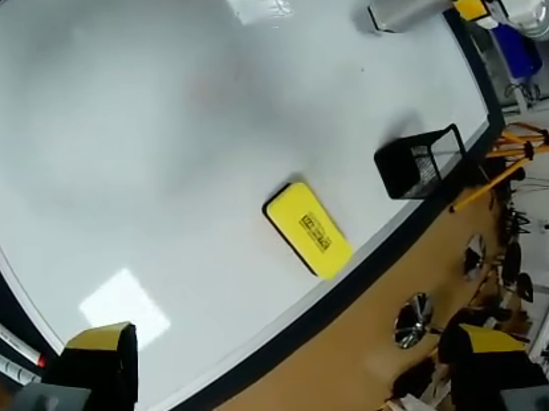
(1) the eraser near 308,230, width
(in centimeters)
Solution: It measures about 5.4 cm.
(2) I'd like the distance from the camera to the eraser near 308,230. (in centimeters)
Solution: Roughly 29.2 cm from the viewpoint.
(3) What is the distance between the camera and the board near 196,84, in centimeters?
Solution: 26.2 cm, roughly.
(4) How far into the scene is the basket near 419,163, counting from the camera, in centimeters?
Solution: 31.4 cm, roughly.
